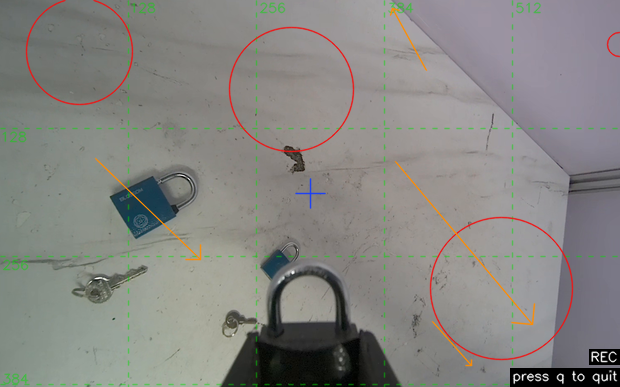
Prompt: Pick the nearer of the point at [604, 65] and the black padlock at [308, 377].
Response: The black padlock at [308, 377]

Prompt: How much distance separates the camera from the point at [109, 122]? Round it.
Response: About 9 in

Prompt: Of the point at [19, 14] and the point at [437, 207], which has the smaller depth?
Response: The point at [19, 14]

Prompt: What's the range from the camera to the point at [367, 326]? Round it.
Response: About 13 in

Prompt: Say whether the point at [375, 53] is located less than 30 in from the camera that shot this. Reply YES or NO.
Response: YES

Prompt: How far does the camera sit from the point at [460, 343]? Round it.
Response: About 16 in

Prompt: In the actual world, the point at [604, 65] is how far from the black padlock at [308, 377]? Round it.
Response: About 23 in

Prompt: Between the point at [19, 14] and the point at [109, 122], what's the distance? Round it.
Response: About 4 in

